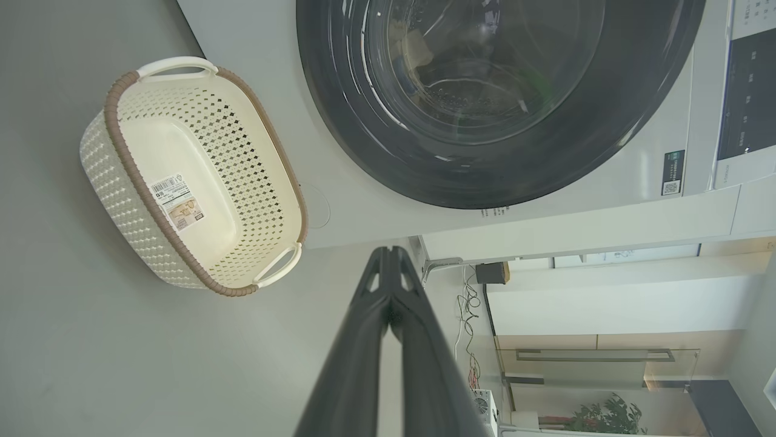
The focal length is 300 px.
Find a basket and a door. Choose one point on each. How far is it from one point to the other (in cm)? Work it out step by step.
Basket: at (242, 158), depth: about 49.6 cm
Door: at (636, 122), depth: about 35.3 cm
Offset in the image plane: about 55.2 cm
Depth offset = 49.6 - 35.3 = 14.3 cm
Straight-line distance = sqrt(offset in the image plane^2 + depth offset^2) = sqrt(55.2^2 + 14.3^2) = 57.0 cm
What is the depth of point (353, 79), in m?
0.439
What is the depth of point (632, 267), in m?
3.246
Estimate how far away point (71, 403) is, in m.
0.304
